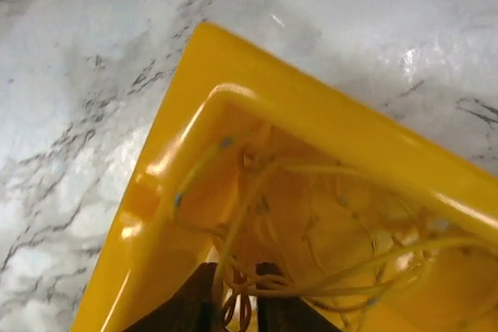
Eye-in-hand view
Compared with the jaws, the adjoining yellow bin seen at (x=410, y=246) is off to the right.
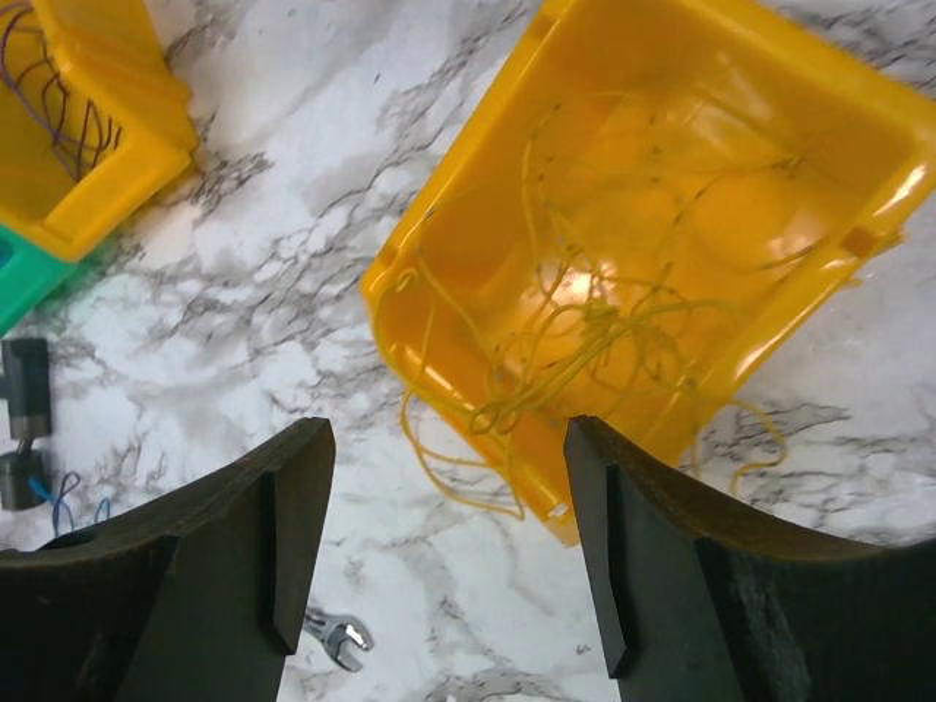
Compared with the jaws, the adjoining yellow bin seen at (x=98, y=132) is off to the left.
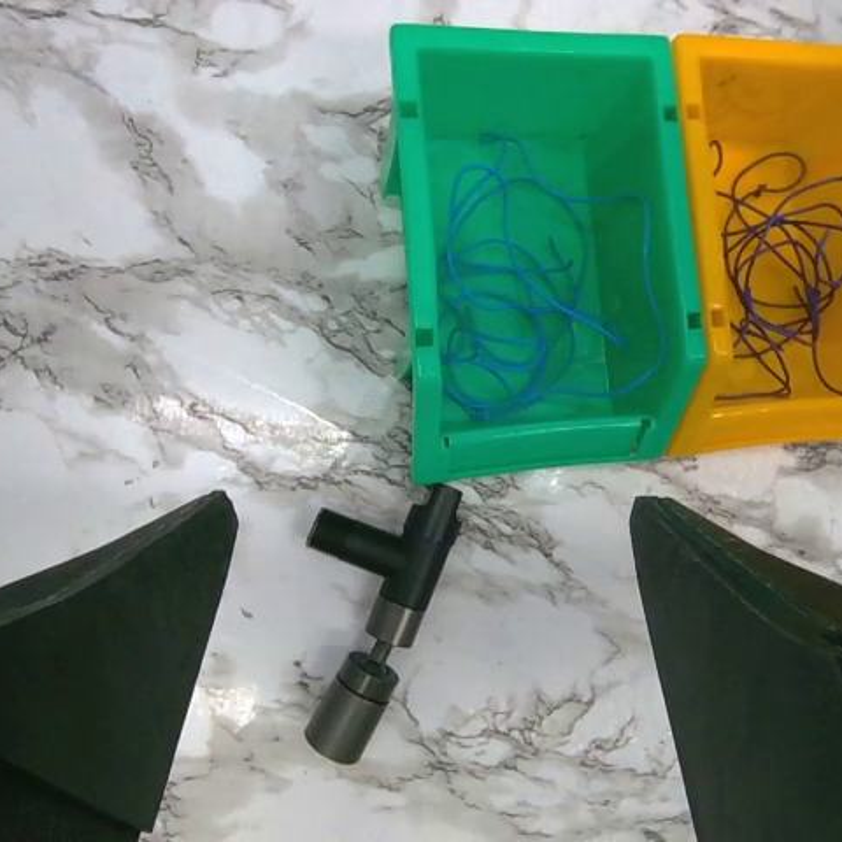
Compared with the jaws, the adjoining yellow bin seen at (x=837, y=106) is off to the right.
